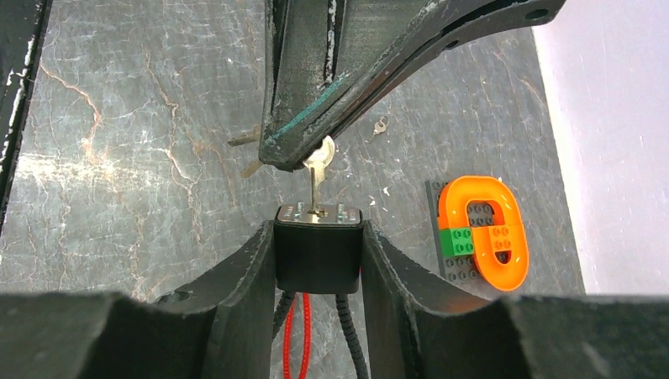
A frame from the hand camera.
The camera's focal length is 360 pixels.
Going straight from the surface at x=576, y=9 to the surface at x=330, y=248 covers 73.8 centimeters.
Of the surface at x=612, y=188 and the surface at x=200, y=151, the lower depth value goes to the surface at x=200, y=151.
Of the surface at x=550, y=215 and the surface at x=138, y=255, nearest the camera position is the surface at x=138, y=255.
The range offset of the surface at x=576, y=9 beyond the surface at x=13, y=75 is 34.7 centimeters.
In camera coordinates, the surface at x=330, y=248 has a depth of 13.4 centimeters.
